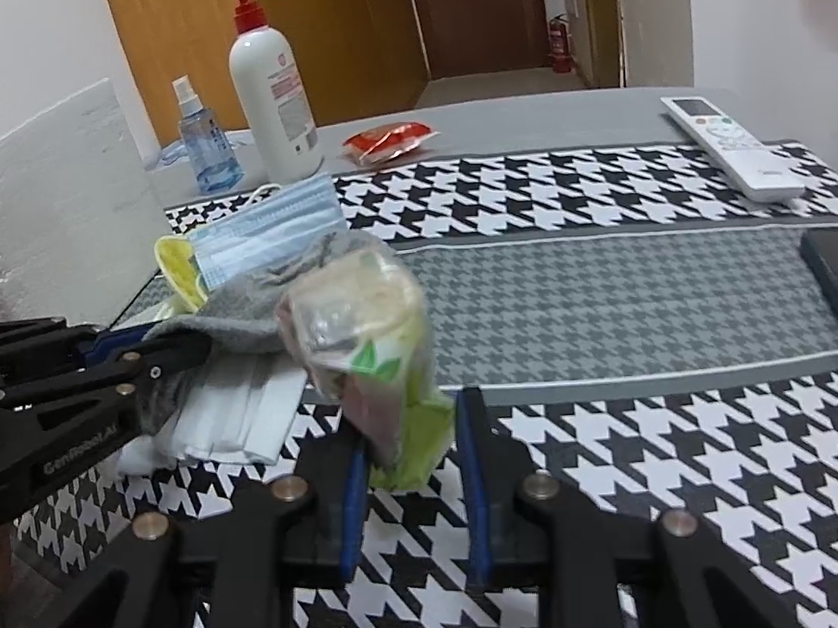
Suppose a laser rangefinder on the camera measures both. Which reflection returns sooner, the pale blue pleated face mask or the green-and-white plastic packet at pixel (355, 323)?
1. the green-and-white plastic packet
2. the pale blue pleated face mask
1
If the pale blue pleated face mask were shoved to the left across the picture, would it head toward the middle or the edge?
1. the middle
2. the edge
2
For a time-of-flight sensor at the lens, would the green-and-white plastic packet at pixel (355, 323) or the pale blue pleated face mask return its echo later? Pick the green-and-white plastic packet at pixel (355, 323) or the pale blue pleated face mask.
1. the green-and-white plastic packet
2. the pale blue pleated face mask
2
